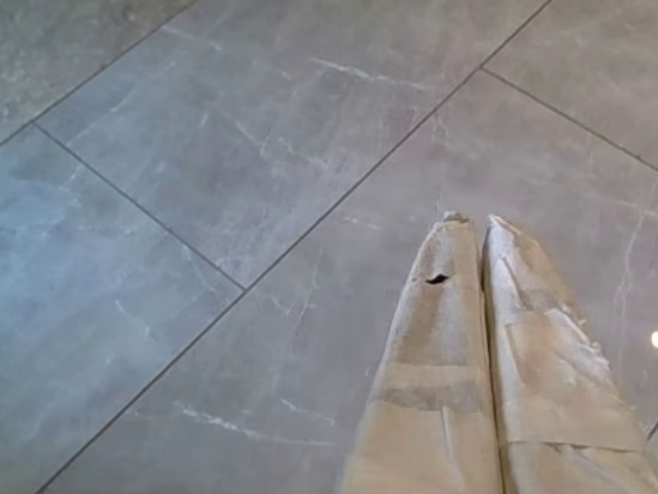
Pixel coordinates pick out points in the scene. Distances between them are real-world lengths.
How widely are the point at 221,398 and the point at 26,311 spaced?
236 mm

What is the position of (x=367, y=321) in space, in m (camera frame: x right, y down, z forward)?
(0.041, 0.078, 0.805)

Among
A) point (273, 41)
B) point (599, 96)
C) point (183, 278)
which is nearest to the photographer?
point (183, 278)

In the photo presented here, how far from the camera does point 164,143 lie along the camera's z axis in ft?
3.13

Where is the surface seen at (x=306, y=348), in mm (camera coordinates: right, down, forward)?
(-22, 104, 796)

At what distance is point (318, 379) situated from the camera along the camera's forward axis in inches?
30.57

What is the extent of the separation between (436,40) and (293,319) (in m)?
0.43

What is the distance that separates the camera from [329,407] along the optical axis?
76.0 cm

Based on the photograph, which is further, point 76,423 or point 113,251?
point 113,251

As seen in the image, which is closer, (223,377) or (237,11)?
(223,377)

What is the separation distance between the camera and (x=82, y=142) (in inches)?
37.99

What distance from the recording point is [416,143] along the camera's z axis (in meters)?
0.93

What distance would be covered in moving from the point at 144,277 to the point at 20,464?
220mm

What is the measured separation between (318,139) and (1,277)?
38.1cm

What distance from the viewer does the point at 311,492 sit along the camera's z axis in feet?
2.35

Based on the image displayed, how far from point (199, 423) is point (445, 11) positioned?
2.058 ft

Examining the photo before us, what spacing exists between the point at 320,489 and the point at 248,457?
76 mm

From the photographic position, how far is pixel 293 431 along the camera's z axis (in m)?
0.75

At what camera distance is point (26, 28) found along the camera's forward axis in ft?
3.56

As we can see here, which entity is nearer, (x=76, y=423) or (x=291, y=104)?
(x=76, y=423)

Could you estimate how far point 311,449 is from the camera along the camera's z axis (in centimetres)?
73.7

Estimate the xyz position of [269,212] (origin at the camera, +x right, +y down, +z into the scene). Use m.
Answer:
(-0.066, -0.037, 0.890)

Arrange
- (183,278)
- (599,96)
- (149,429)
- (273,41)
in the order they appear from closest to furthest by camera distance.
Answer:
(149,429) < (183,278) < (599,96) < (273,41)
